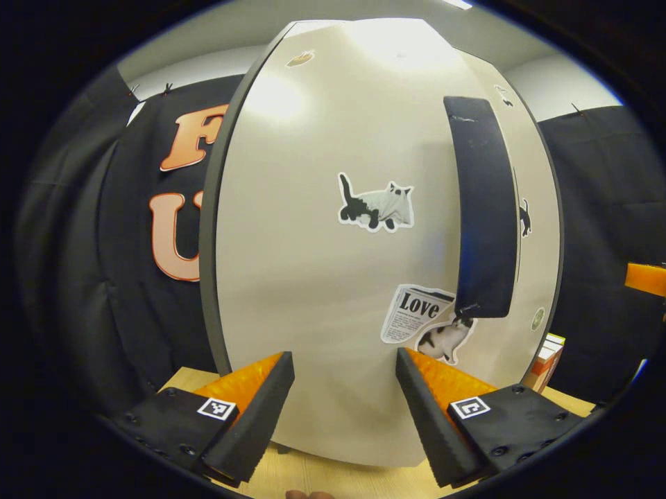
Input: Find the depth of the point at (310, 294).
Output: 14.6 centimetres or so.
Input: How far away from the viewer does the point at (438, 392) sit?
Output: Roughly 7.8 centimetres from the viewpoint.
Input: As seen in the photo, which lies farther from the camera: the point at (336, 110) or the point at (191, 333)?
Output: The point at (191, 333) is the farther one.
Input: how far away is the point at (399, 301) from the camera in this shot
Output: It's about 14.5 centimetres away.
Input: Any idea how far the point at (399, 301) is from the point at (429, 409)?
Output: Around 8.9 centimetres, point to point.
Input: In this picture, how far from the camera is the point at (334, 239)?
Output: It's 14.7 centimetres away.
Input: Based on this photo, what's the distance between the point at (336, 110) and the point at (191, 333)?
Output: Estimated: 82.2 centimetres.
